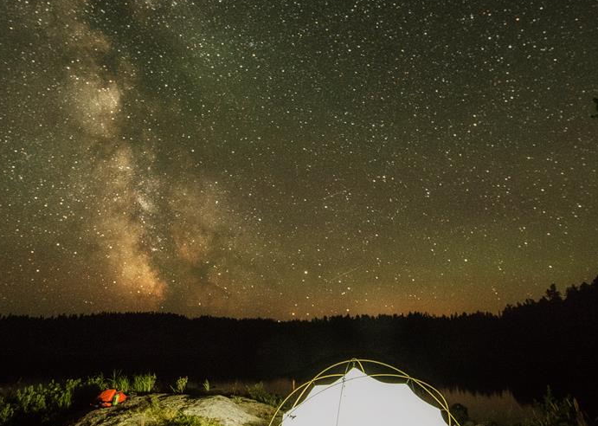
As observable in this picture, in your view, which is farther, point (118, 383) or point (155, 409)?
point (118, 383)

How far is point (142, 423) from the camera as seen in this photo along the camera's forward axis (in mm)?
8250

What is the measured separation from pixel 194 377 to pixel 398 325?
162ft

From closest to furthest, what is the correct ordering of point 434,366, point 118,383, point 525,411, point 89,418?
1. point 89,418
2. point 118,383
3. point 525,411
4. point 434,366

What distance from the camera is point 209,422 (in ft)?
27.6

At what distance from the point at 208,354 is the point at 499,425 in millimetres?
63408

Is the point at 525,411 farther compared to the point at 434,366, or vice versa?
the point at 434,366

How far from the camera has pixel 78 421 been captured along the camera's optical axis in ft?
26.9

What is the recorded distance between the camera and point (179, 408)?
29.6 ft

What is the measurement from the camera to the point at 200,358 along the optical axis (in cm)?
5884

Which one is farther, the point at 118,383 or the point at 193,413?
the point at 118,383

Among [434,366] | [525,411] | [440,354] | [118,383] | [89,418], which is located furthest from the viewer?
[440,354]

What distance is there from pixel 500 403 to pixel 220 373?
2448 centimetres

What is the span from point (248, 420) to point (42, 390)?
5992 millimetres

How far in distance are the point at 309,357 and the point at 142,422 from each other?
44.9 metres

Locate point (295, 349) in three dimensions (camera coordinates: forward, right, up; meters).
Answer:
(58.28, -0.51, -21.94)

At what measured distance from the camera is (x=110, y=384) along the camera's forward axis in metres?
11.9

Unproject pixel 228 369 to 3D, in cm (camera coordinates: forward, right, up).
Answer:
(3871, -733, -1666)

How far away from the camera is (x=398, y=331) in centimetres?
6627

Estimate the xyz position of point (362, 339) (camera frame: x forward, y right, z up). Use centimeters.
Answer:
(5979, 1033, -2103)

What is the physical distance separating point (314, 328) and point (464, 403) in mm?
54771

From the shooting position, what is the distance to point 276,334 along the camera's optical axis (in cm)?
7165

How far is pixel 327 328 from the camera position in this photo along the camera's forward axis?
70.9 m
